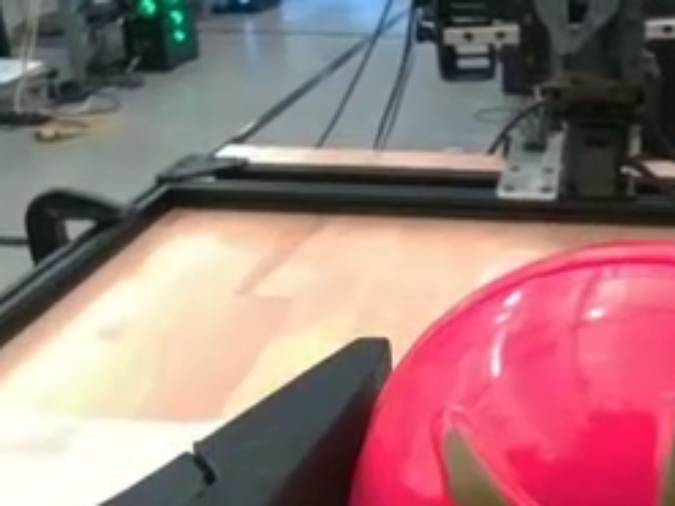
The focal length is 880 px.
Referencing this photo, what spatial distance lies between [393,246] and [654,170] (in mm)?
261

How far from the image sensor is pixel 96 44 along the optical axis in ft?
14.18

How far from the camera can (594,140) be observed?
0.69 metres

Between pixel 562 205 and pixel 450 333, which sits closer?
pixel 450 333

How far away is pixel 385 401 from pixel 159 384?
1.529 feet

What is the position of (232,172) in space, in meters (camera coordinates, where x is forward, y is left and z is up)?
(0.820, 0.086, 0.071)

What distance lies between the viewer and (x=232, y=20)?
5.75 meters

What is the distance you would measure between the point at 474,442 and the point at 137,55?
4.61 metres

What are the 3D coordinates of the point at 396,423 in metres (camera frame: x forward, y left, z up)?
(0.079, -0.005, -0.015)

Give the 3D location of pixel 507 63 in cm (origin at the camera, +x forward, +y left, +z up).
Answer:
(54.2, -10.6, 11.8)

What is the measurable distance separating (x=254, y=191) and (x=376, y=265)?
16.3 centimetres

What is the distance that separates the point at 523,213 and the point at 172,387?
31.8 cm

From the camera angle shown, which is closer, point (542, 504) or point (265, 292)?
point (542, 504)

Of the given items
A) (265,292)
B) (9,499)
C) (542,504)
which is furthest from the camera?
(265,292)

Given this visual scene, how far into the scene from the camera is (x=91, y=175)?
3.25 meters

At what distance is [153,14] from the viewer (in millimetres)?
4367

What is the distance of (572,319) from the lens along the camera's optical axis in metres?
0.07

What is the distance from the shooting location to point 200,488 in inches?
2.89

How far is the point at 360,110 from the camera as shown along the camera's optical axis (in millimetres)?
3532

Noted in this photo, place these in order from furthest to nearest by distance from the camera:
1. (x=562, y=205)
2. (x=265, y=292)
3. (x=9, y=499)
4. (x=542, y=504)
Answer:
(x=562, y=205)
(x=265, y=292)
(x=9, y=499)
(x=542, y=504)

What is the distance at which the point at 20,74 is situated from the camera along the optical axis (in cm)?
390.4

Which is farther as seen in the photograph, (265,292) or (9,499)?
(265,292)

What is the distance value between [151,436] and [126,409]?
64 millimetres
